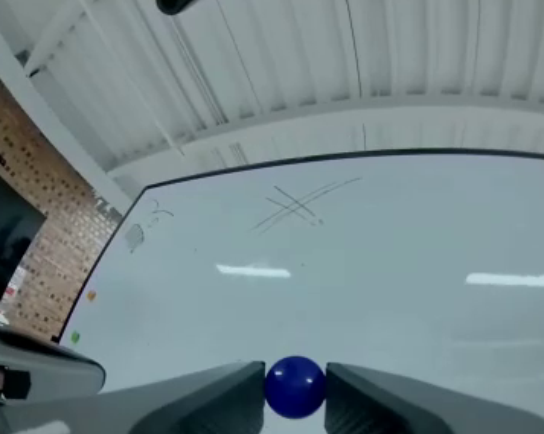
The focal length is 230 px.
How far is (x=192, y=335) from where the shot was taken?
0.337 m

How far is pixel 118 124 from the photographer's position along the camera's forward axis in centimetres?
199.5

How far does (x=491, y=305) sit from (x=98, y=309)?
2.523 feet

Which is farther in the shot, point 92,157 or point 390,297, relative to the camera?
point 92,157

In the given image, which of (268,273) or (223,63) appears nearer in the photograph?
(268,273)

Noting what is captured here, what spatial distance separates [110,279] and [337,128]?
1.667m

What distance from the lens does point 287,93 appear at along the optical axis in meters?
1.567

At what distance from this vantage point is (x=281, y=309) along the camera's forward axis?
0.315 m

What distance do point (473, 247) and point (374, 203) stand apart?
0.587 ft

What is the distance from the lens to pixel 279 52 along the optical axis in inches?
53.94

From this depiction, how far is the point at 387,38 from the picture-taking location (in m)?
1.146

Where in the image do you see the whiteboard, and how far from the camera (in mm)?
(387, 270), 294 mm

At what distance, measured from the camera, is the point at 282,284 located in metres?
0.344

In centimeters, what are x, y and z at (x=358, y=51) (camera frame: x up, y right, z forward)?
(106.2, 51.3, 124.8)

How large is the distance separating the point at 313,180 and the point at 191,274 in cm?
31.3

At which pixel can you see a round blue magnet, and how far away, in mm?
(297,386), 88 mm

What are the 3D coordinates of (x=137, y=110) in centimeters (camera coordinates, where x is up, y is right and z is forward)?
(95.7, -118.7, 186.2)

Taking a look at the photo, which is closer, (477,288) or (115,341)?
(477,288)

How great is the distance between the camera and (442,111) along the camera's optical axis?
3.942ft
